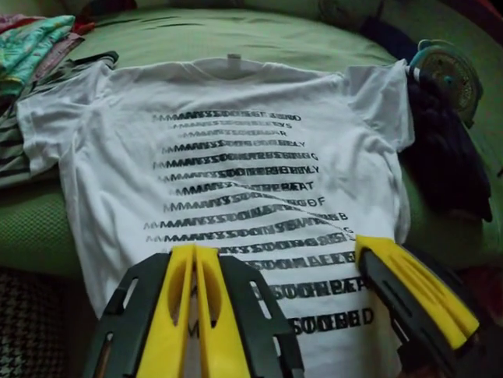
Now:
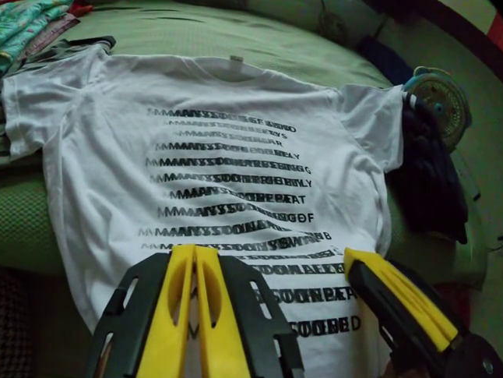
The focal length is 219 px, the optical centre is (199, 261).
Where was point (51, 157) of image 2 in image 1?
[66, 169]
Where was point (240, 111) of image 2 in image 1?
[242, 107]
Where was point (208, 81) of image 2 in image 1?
[209, 82]
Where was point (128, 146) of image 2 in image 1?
[136, 152]
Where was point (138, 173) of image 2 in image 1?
[147, 176]
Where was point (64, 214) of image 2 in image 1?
[80, 220]
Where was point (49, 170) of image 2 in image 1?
[65, 181]
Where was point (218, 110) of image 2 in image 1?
[220, 108]
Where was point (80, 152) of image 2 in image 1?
[92, 162]
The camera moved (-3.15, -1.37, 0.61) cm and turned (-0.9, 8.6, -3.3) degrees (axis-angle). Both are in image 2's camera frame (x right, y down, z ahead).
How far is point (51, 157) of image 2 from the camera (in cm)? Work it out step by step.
In image 1: (66, 169)
Lens distortion: too large to triangulate
Estimated depth ≈ 24.9 cm
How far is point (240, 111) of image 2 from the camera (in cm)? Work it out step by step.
In image 1: (242, 107)
Lens distortion: too large to triangulate
Estimated depth ≈ 35.0 cm
